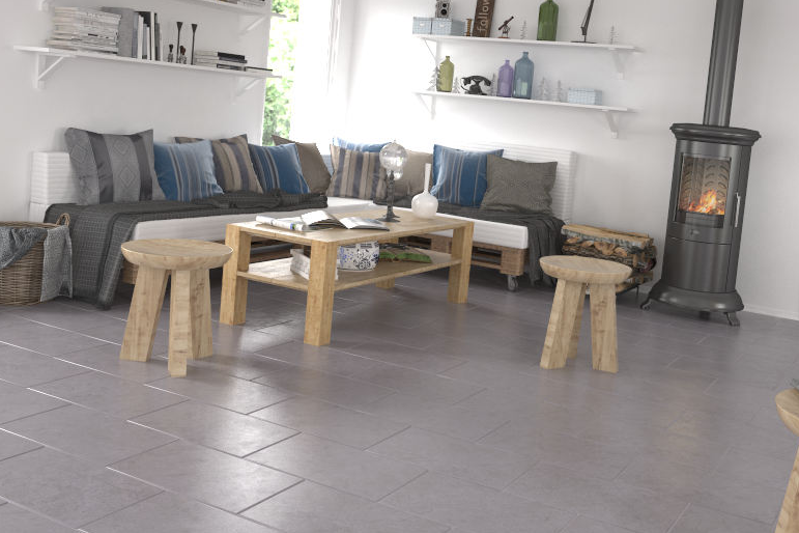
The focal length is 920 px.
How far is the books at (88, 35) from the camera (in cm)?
501.7
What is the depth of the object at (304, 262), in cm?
451.5
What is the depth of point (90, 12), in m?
4.99
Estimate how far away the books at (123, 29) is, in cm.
515.9
